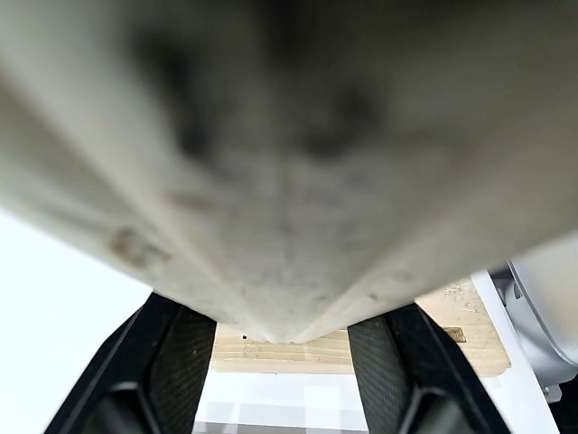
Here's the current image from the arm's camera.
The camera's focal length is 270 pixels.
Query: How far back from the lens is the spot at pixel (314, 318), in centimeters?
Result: 7.2 cm
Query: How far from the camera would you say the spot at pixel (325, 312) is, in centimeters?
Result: 6.9 cm
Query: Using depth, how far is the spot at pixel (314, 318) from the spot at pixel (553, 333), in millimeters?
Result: 260 mm
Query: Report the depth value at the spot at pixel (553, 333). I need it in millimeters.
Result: 219 mm
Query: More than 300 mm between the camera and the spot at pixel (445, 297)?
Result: no
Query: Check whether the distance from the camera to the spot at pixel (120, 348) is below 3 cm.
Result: no
